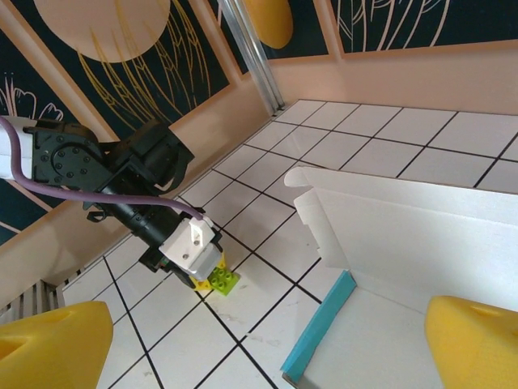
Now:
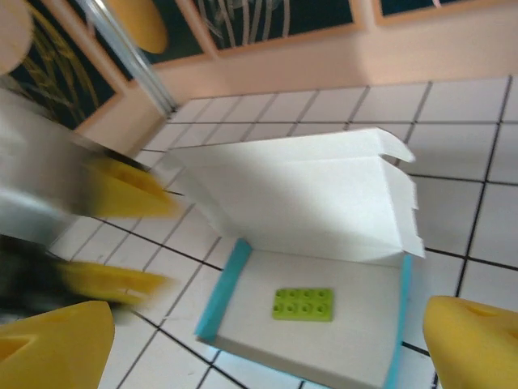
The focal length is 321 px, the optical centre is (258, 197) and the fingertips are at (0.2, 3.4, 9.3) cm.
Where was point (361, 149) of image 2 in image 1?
out of view
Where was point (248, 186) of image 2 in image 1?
[382, 225]
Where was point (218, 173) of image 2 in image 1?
[349, 202]
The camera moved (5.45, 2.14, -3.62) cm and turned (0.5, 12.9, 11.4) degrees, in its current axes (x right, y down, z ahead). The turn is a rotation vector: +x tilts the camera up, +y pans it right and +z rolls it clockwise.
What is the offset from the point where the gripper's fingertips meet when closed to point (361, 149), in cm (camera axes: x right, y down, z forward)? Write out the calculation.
Same point in image 1: out of view, so can't triangulate
Depth by eye ~ 22.2 cm
Right of the camera = (x - centre x) * depth / focal length = (361 - 258) * 22.2 / 321 = 7.1 cm
Down from the camera = (y - centre y) * depth / focal length = (149 - 197) * 22.2 / 321 = -3.3 cm
Offset = (right, down, depth) - fingertips = (7.1, -3.3, 22.2) - (0.2, 3.4, 9.3) = (6.9, -6.7, 12.9) cm
Would the fingertips close on that exact spot? no
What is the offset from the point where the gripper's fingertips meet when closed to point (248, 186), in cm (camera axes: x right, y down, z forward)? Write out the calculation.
Same point in image 1: (382, 225)
Lens distortion: small
Without the rotation = (382, 225) rotated by (-0.5, -12.9, -11.4) degrees = (308, 209)
Shift in x = 308 - 248 = 60 px
Pixels from centre = 308 - 258 = 50 px
Depth = (focal length * move right - pixels from centre * move ahead) / shift = (321 * 5.45 - 50 * (-3.62)) / 60 = (1749.45 - (-181)) / 60 = 1930.45 / 60 = 32.2 cm
Right of the camera = (x - centre x) * depth / focal length = (248 - 258) * 32.2 / 321 = -1.0 cm
Down from the camera = (y - centre y) * depth / focal length = (186 - 197) * 32.2 / 321 = -1.1 cm
Offset = (right, down, depth) - fingertips = (-1.0, -1.1, 32.2) - (0.2, 3.4, 9.3) = (-1.2, -4.5, 22.9) cm
Would the fingertips close on that exact spot? no
